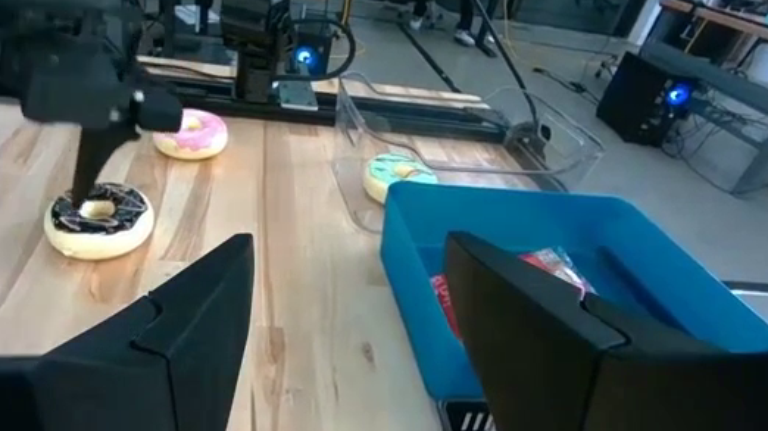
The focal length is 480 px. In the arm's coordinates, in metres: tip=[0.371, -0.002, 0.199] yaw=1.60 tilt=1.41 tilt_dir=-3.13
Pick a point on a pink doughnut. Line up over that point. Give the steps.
Pink doughnut: pixel (192, 144)
Where the gripper would land: below the image
Error right in the image ≈ -0.127 m
Error up in the image ≈ 0.381 m
Image right, in the arm's axes = (cos(yaw), sin(yaw)) = (cos(1.60), sin(1.60)) = (-0.029, 1.000)
Image up, in the arm's axes = (-sin(yaw), cos(yaw)) = (-1.000, -0.029)
Move = error right × image right + error up × image up = -0.127 × (-0.029, 1.000) + 0.381 × (-1.000, -0.029) = (-0.377, -0.138) m
New position = tip + move = (0.371, -0.002) + (-0.377, -0.138) = (-0.006, -0.140) m
Distance to move = √((-0.377)² + (-0.138)²) = 0.401 m
Already lined up (within 0.02 m)? 0.401 ≥ 0.02, so no
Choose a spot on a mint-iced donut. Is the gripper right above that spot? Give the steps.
Mint-iced donut: pixel (392, 168)
Where the gripper would land: below the image
Error right in the image ≈ 0.089 m
Error up in the image ≈ 0.361 m
Image right, in the arm's axes = (cos(yaw), sin(yaw)) = (cos(1.60), sin(1.60)) = (-0.029, 1.000)
Image up, in the arm's axes = (-sin(yaw), cos(yaw)) = (-1.000, -0.029)
Move = error right × image right + error up × image up = 0.089 × (-0.029, 1.000) + 0.361 × (-1.000, -0.029) = (-0.364, 0.079) m
New position = tip + move = (0.371, -0.002) + (-0.364, 0.079) = (0.007, 0.077) m
Distance to move = √((-0.364)² + 0.079²) = 0.372 m
Lined up (within 0.02 m)? 0.372 ≥ 0.02, so no
